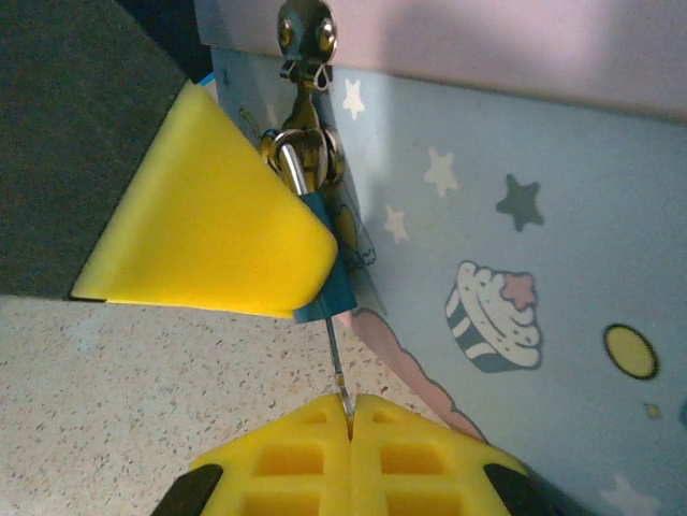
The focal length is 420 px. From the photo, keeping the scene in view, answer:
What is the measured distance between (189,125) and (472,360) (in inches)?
2.19

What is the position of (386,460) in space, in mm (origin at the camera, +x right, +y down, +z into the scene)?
(7, 34, 73)

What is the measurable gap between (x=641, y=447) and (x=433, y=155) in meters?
0.044

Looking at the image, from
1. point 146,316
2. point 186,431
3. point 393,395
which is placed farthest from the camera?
point 146,316

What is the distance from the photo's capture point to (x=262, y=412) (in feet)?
0.613

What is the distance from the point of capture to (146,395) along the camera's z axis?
22.7 centimetres

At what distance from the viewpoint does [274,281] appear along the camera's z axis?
73 mm

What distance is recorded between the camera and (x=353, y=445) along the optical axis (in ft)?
0.227

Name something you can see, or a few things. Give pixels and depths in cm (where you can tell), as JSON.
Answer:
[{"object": "padlock", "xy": [335, 291], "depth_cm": 8.4}, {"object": "thin key", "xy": [338, 371]}]

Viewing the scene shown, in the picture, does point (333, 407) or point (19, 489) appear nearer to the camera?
point (333, 407)

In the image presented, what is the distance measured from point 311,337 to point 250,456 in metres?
0.136

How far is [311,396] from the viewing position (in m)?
0.181

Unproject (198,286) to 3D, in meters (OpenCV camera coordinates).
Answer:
(-0.022, 0.004, 0.064)

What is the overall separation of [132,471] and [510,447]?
19.5 centimetres

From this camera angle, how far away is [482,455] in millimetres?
66

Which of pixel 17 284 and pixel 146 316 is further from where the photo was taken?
pixel 146 316

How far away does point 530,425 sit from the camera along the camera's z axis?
2.41 inches

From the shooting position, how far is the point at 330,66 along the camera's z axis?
76 millimetres
